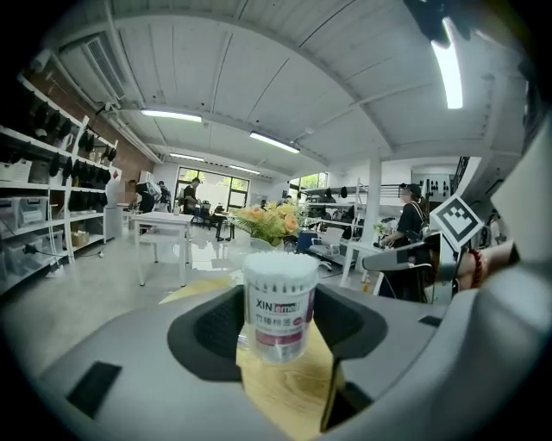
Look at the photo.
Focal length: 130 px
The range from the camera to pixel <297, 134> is 263.5 cm.
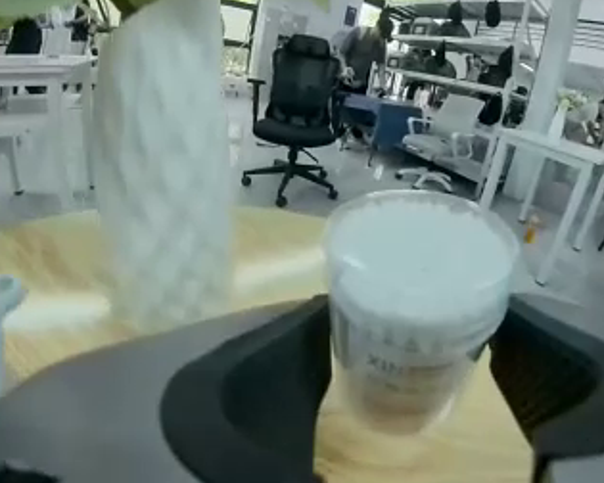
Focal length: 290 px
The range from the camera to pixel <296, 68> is 193.6 cm.
